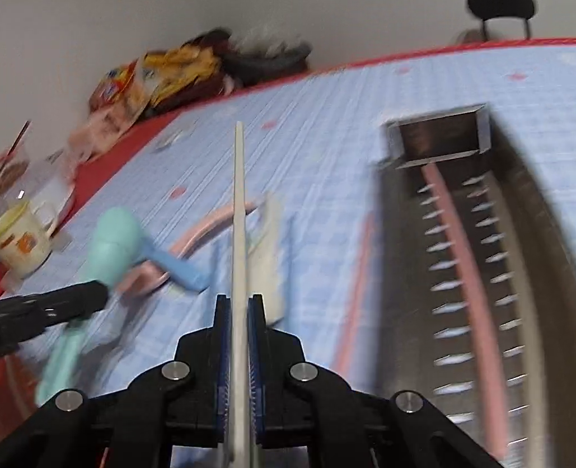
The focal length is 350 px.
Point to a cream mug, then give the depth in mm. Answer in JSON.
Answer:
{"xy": [21, 241], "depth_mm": 367}

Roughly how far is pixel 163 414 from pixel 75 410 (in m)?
0.020

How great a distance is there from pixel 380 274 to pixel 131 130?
2.740 ft

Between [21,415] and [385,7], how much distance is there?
140.8 cm

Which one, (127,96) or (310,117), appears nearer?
(310,117)

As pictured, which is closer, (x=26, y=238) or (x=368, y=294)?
(x=368, y=294)

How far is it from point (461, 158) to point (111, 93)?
2.831 ft

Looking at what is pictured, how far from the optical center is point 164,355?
0.718 feet

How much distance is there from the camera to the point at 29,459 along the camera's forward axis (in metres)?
0.044

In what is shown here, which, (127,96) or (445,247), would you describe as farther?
(127,96)

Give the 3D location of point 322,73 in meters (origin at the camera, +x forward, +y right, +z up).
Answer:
(0.582, 0.070, 0.292)

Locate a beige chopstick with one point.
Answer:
(239, 207)

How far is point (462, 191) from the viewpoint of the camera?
236 mm

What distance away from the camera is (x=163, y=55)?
1026mm

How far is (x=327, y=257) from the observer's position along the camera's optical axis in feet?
0.793

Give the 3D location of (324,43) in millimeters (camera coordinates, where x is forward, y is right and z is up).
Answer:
(1189, 165, 731)

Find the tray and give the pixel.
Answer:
(536, 291)

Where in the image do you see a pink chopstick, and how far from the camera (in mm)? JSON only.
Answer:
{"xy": [473, 280], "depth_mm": 179}

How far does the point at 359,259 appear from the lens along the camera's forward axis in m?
0.228

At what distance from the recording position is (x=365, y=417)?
7.3 cm

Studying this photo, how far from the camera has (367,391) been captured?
0.158m
